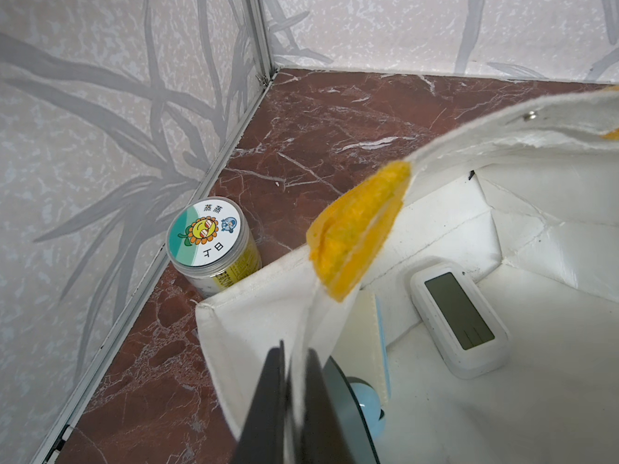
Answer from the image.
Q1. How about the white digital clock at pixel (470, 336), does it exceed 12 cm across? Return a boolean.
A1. False

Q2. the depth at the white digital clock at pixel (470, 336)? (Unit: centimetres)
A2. 26.6 cm or so.

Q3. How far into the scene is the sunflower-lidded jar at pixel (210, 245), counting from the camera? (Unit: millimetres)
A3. That's 305 mm.

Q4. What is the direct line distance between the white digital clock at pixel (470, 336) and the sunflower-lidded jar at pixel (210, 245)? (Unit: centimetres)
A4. They're about 24.4 cm apart.

